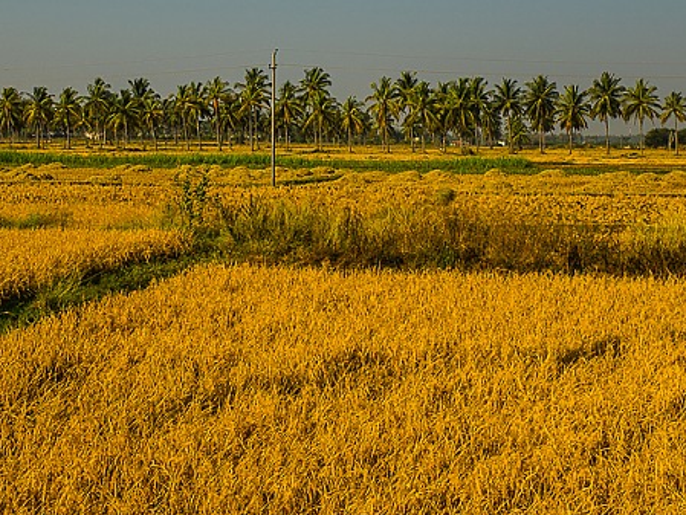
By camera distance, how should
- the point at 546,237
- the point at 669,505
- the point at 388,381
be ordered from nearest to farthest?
the point at 669,505, the point at 388,381, the point at 546,237

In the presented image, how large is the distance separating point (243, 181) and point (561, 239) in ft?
88.6

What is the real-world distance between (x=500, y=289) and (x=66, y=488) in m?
7.61

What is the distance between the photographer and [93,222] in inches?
724

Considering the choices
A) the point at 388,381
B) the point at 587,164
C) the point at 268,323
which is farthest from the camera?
the point at 587,164

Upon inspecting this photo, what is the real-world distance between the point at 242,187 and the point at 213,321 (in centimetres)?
2646

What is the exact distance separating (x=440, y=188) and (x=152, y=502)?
2984 cm

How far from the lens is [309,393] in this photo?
6127 millimetres

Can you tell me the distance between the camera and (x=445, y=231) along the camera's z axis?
1371 cm

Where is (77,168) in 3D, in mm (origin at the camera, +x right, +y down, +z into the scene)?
(-17535, -5813, 49954)

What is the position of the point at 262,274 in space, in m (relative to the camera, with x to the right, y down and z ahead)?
(-1.24, 0.25, 11.87)

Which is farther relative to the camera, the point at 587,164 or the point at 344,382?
the point at 587,164

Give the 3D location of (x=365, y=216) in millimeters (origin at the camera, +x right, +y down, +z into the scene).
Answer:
(425, -798, 15060)

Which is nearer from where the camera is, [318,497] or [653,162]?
[318,497]

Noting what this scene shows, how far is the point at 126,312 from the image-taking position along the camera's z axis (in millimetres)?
8842

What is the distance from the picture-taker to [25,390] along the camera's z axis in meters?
5.97

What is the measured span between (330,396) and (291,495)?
1906mm

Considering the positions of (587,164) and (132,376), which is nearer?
(132,376)

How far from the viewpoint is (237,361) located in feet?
22.9

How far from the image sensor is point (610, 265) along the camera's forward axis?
43.3ft

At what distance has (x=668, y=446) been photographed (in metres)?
5.24

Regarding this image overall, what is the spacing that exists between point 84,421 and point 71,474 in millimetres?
929

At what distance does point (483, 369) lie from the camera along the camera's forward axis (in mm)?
6932
